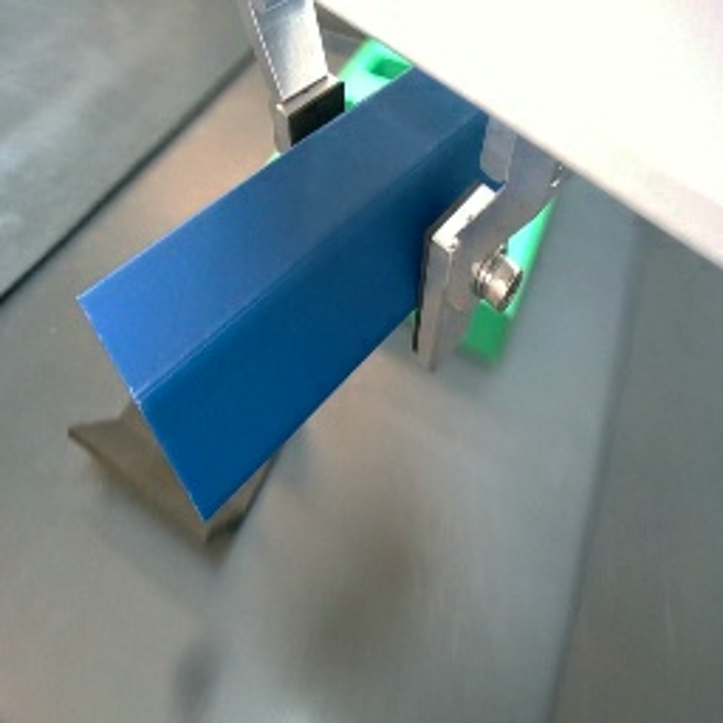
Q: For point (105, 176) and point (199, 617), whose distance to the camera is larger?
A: Point (105, 176).
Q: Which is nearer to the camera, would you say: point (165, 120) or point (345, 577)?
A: Point (345, 577).
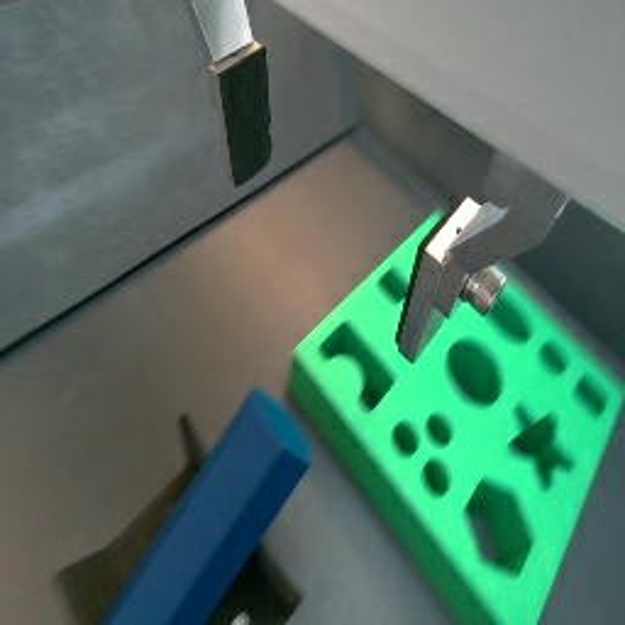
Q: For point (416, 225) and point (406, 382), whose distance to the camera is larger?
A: Point (416, 225).
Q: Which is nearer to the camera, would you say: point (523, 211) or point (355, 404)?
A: Point (523, 211).
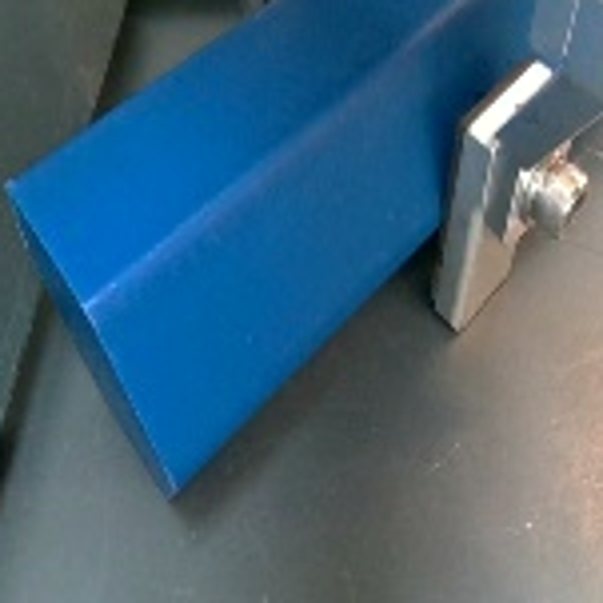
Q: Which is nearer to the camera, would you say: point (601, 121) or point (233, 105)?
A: Point (233, 105).
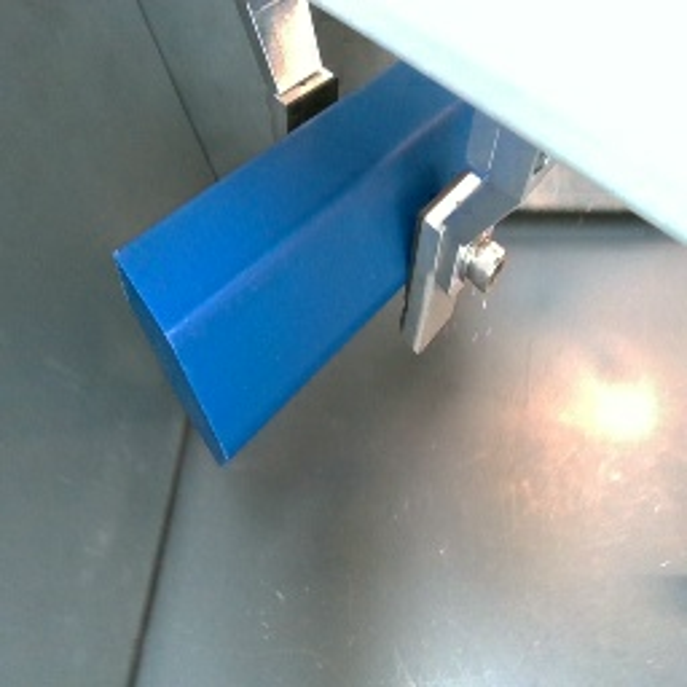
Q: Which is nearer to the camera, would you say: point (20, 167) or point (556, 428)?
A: Point (20, 167).
